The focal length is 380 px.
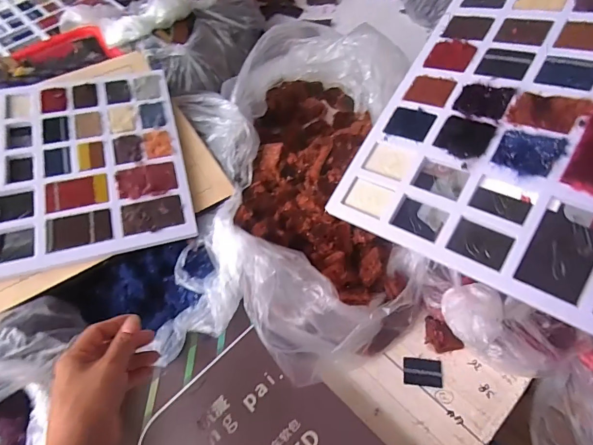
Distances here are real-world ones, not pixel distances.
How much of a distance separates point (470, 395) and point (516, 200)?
29.7 centimetres

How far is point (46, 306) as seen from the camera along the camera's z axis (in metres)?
0.53

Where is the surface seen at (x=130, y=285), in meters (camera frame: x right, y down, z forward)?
(-0.251, 0.097, 0.591)

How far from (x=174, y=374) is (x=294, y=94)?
60.5 centimetres

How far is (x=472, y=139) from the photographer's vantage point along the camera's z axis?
41.2 cm

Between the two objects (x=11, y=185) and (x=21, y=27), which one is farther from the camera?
(x=21, y=27)

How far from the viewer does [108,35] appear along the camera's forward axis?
0.88 m

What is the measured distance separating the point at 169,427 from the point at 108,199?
1.111ft

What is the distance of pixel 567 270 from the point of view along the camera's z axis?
346 mm

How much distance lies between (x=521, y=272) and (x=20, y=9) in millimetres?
1406

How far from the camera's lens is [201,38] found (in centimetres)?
86.1

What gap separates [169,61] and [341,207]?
60.4 centimetres

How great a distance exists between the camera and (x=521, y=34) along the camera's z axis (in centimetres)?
43.8

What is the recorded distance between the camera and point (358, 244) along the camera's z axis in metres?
0.58

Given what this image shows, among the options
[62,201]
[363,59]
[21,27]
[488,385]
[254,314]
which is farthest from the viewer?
[21,27]

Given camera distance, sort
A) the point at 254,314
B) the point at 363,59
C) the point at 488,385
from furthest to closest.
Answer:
the point at 363,59 > the point at 488,385 > the point at 254,314

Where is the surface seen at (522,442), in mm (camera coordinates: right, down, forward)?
(463, 450, 773)

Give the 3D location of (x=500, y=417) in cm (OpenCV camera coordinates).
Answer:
(27.3, 26.0, 50.6)

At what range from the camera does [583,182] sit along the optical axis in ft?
1.15

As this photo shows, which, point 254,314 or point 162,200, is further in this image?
point 162,200

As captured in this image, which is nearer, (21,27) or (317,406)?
(317,406)

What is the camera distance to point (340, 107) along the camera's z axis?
0.86 m

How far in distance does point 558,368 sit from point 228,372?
51.7 centimetres
